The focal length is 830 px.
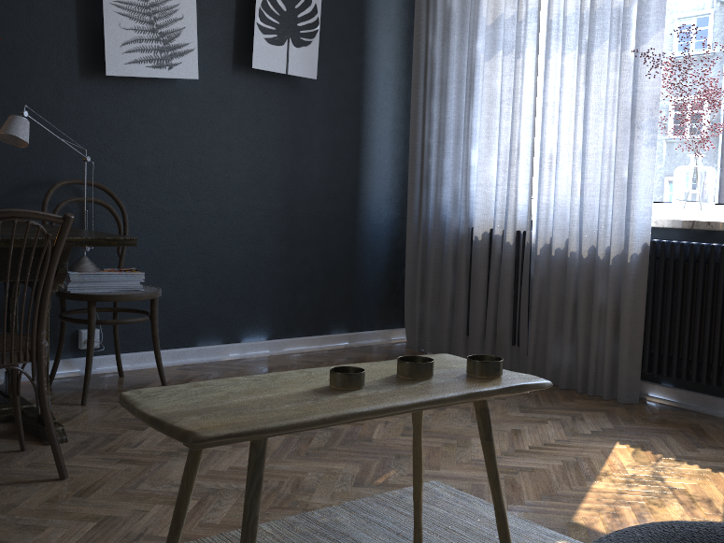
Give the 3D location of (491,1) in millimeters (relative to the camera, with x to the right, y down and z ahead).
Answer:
(676, -1405, 4296)

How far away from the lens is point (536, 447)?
301 centimetres

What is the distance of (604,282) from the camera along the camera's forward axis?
12.4ft

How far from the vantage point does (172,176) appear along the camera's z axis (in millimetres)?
4159

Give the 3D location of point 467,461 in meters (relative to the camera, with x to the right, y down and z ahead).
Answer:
(0.36, 0.65, 2.82)

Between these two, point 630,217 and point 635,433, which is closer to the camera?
point 635,433

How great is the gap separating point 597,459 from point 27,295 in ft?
8.42

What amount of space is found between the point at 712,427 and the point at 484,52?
87.5 inches

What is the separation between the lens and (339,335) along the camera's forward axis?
486 centimetres

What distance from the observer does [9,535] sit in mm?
2113

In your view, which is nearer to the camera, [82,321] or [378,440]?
[378,440]

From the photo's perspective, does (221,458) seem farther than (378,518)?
Yes

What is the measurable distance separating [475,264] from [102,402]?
6.69ft

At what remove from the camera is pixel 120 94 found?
3.96 metres

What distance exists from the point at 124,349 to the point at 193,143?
1.08m

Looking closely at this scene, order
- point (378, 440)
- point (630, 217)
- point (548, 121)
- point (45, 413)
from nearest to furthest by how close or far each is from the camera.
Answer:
point (45, 413)
point (378, 440)
point (630, 217)
point (548, 121)

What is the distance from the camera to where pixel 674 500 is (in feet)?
8.23

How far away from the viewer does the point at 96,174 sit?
12.9 ft

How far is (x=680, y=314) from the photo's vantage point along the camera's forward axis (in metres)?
3.54

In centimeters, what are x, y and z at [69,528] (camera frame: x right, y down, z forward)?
(-76, 67, 217)

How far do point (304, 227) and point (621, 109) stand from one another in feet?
6.09

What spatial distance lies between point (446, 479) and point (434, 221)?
2.28 meters

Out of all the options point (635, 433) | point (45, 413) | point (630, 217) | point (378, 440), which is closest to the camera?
point (45, 413)
